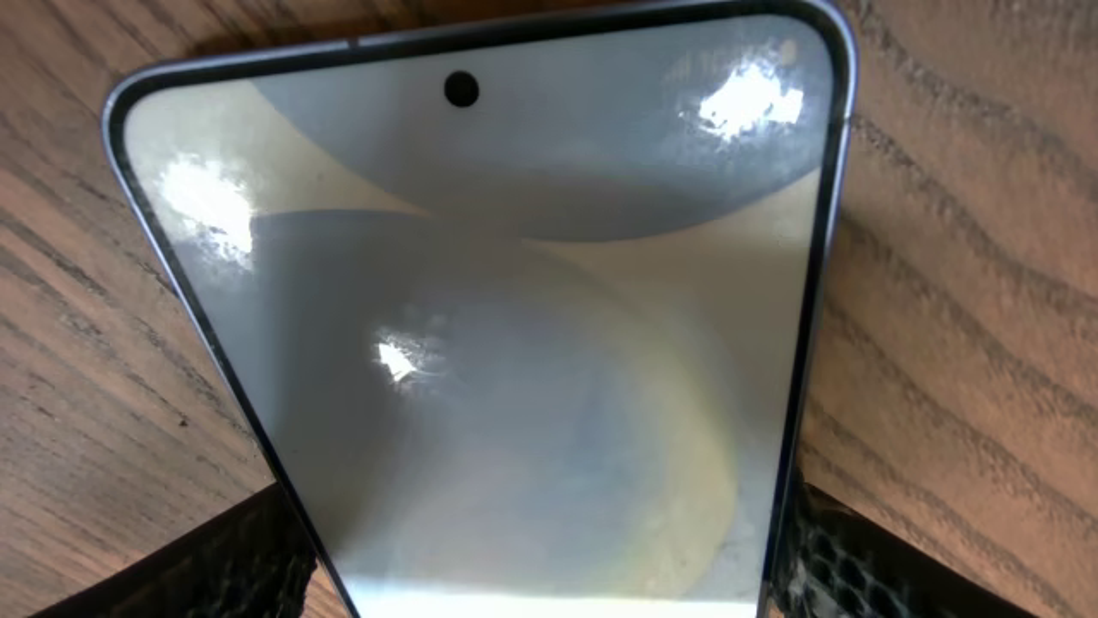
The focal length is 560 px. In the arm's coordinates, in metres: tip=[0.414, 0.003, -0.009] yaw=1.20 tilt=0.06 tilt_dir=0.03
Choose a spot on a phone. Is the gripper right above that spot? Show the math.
Phone: at (486, 217)
Spot straight below the gripper: (545, 507)
Gap right in the picture ≈ -0.007 m
Gap up in the picture ≈ 0.054 m
Picture right, in the arm's axes = (cos(yaw), sin(yaw)) = (cos(1.20), sin(1.20)) = (0.362, 0.932)
Picture up, in the arm's axes = (-sin(yaw), cos(yaw)) = (-0.932, 0.362)
Move = gap right × picture right + gap up × picture up = -0.007 × (0.362, 0.932) + 0.054 × (-0.932, 0.362) = (-0.053, 0.013) m
Goal = tip + move = (0.414, 0.003) + (-0.053, 0.013) = (0.361, 0.016) m
Length of the move = √((-0.053)² + 0.013²) = 0.055 m
Lined up (within 0.02 m)? 0.055 ≥ 0.02, so no
